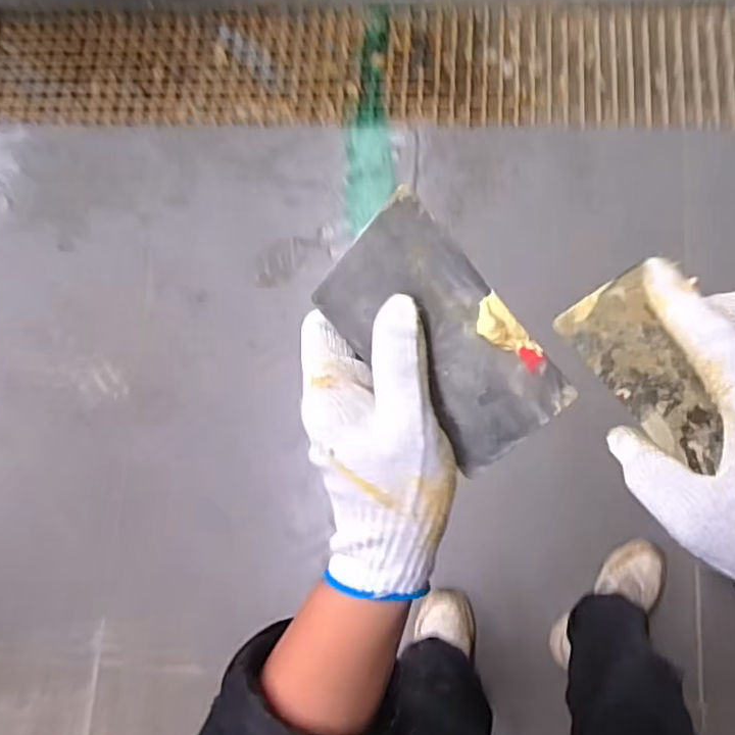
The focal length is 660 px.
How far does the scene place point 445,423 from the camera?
1.121ft

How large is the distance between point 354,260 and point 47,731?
139.4 cm

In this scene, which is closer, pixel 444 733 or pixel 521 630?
pixel 444 733

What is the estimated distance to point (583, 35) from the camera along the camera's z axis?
1372 mm

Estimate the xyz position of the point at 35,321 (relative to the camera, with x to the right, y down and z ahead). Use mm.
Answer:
(-702, -107, 1497)

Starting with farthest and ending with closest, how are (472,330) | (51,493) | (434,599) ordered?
(51,493)
(434,599)
(472,330)

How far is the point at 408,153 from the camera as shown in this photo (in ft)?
4.587

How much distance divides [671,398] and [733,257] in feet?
4.264

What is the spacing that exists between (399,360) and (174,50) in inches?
58.38

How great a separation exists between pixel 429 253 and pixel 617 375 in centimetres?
10.9

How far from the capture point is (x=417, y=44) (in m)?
1.440

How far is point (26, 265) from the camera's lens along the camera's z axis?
59.60 inches

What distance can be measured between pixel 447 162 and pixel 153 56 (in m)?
0.728

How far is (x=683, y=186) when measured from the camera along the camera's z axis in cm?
128.5

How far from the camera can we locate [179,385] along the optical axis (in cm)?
144.4

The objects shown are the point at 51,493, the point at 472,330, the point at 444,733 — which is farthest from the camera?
the point at 51,493

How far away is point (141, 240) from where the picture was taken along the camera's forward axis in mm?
1495

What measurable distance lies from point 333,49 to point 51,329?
874 mm

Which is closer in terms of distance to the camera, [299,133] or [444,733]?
[444,733]

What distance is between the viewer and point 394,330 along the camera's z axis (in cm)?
31.8

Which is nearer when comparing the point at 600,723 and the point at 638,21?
the point at 600,723

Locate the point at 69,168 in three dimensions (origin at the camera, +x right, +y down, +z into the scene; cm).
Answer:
(-66.1, -45.4, 154.4)

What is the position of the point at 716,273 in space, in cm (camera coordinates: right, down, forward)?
(78.4, -21.4, 139.4)
